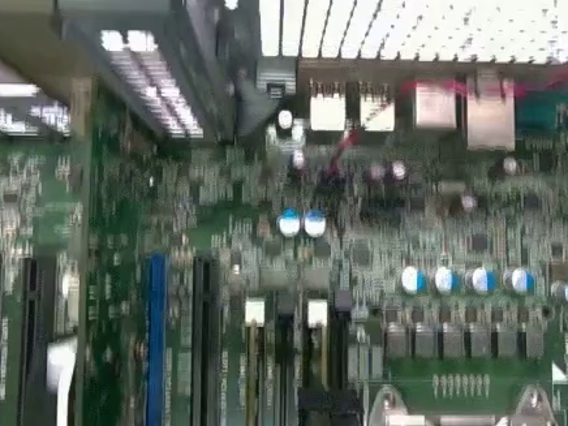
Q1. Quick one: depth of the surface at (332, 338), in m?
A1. Approx. 0.191m

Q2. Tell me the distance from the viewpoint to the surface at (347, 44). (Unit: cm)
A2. Approx. 15.3cm

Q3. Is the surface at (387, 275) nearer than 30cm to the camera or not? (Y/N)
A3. Y

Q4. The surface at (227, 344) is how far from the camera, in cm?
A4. Approx. 19.2cm

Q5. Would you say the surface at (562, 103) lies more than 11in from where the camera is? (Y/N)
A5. N

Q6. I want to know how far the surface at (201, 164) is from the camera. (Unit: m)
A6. Approx. 0.199m

